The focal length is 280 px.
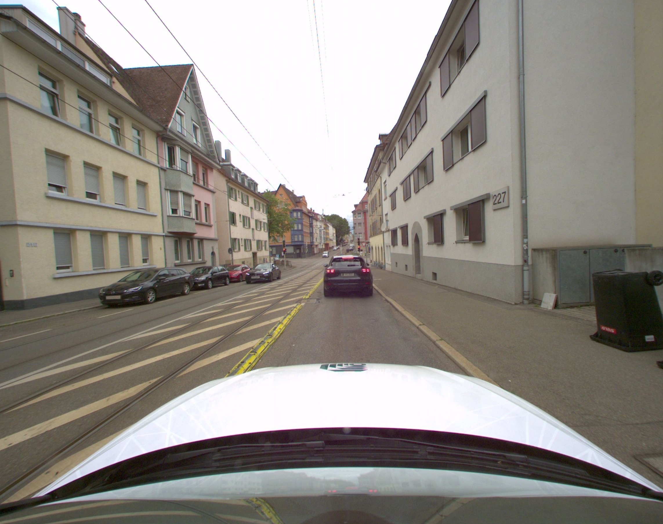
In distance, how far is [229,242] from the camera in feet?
101

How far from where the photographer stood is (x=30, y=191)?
11261 mm

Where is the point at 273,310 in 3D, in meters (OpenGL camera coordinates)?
(-1.78, -1.48, -8.86)

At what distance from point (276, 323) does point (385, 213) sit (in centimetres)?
2189

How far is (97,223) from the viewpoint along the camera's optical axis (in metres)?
14.3

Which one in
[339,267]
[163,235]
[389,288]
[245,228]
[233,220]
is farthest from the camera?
[245,228]

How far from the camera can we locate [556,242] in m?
6.89

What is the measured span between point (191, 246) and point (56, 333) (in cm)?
1694

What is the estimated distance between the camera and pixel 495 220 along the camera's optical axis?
25.1 feet

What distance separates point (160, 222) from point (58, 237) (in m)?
6.83

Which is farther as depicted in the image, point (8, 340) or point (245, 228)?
point (245, 228)

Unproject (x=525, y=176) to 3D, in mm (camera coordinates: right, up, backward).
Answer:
(4864, 2119, -6846)

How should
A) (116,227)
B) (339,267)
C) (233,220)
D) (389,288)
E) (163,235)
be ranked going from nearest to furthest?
(339,267)
(389,288)
(116,227)
(163,235)
(233,220)

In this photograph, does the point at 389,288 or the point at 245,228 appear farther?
the point at 245,228

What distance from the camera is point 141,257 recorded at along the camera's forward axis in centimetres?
1724

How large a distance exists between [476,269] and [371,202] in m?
30.9

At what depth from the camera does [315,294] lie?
12552 mm

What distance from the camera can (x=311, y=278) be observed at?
2385 centimetres

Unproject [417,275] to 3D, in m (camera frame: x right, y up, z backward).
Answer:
(5.12, -0.77, -16.46)

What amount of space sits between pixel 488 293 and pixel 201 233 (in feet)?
76.3

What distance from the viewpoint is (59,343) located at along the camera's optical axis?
6.22m

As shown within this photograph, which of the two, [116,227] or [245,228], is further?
[245,228]

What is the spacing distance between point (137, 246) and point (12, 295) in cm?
643
